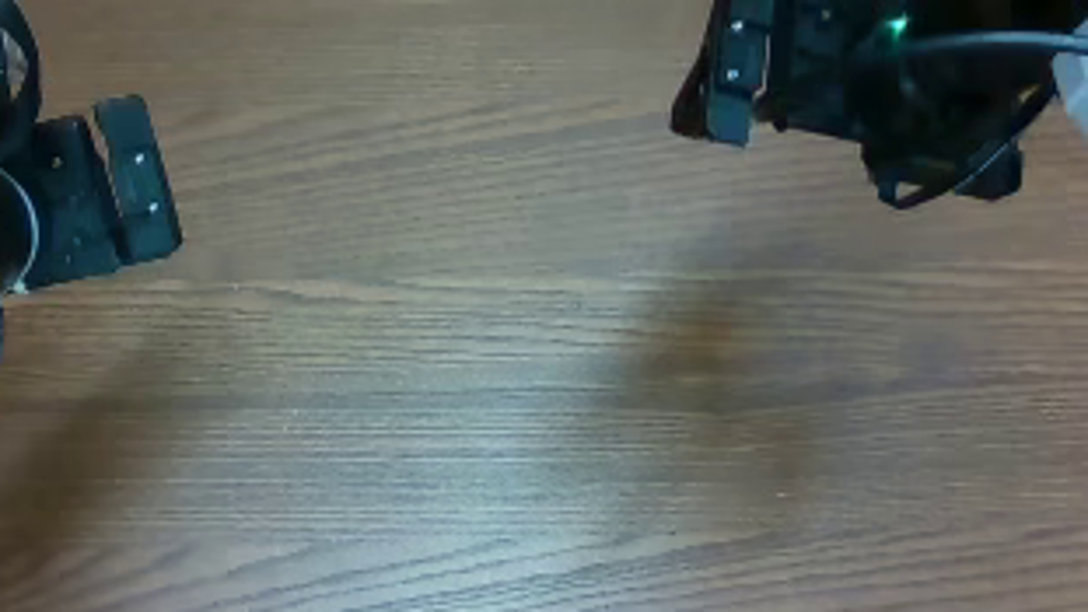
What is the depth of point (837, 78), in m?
0.637
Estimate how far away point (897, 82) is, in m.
0.609
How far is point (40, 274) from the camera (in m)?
0.652
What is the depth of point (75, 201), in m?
0.644
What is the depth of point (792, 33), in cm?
63.5
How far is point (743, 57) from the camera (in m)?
0.651
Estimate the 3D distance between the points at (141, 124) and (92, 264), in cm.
6.2
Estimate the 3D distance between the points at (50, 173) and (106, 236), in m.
0.033
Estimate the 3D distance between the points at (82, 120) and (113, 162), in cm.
2.6
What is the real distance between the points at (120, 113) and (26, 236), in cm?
7.5
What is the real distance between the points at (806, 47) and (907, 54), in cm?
4.9
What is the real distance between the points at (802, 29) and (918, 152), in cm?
6.8
